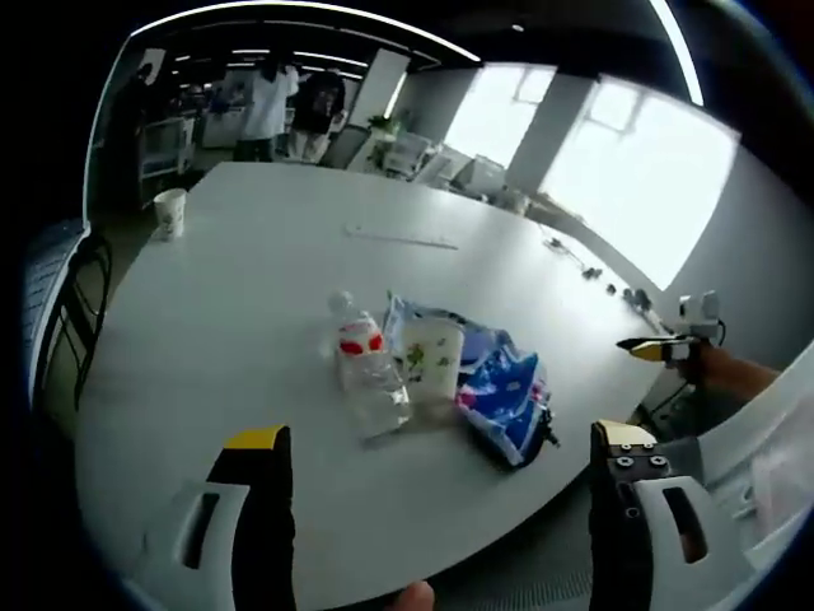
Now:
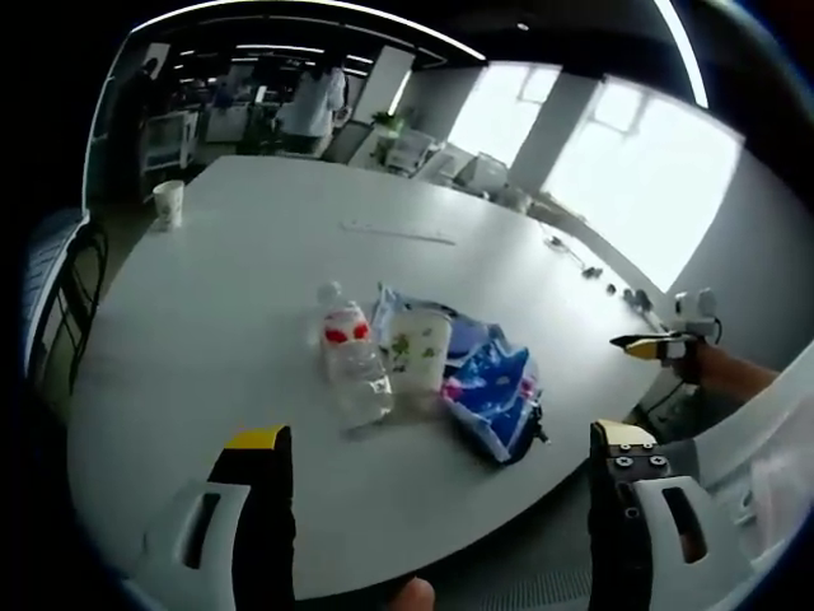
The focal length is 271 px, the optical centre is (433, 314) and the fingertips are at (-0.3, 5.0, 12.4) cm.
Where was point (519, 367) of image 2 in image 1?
[529, 372]
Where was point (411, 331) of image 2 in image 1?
[425, 341]
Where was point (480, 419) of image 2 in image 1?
[494, 425]
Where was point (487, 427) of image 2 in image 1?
[501, 432]
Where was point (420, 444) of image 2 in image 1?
[435, 451]
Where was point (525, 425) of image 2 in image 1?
[536, 429]
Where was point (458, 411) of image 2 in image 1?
[474, 418]
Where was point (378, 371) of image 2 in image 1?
[394, 381]
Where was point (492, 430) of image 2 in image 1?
[507, 436]
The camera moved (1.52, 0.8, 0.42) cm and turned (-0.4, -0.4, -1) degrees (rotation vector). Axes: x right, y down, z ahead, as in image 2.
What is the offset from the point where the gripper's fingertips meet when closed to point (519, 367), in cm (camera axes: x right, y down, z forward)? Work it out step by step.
Same point in image 1: (529, 372)
Lens distortion: too large to triangulate
Depth by eye ≈ 31.5 cm
Right of the camera ≈ 10.6 cm
Down from the camera ≈ 6.5 cm
Offset = (right, down, depth) − fingertips = (10.6, 6.5, 31.5) − (-0.3, 5.0, 12.4) = (10.9, 1.5, 19.1) cm
Between the fingers? no
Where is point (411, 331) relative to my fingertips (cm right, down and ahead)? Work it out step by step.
Same point in image 1: (425, 341)
Lens distortion: small
With the camera's turn undone = (425, 341) rotated by (0.4, 0.4, 1) degrees = (426, 339)
Shift in x = 426 − 411 = 15 px
Pixels from centre = 426 − 433 = -7 px
Depth = (focal length × move right − pixels from centre × move ahead) ÷ shift = (271 × 1.52 − (-7) × 0.42) ÷ 15 = (411.92 − (-2.94)) ÷ 15 = 414.86 ÷ 15 = 27.7 cm
Right of the camera = (x − centre x) × depth ÷ focal length = (411 − 433) × 27.7 ÷ 271 = -2.2 cm
Down from the camera = (y − centre y) × depth ÷ focal length = (331 − 314) × 27.7 ÷ 271 = 1.7 cm
Offset = (right, down, depth) − fingertips = (-2.2, 1.7, 27.7) − (-0.3, 5.0, 12.4) = (-1.9, -3.3, 15.3) cm
Between the fingers? no
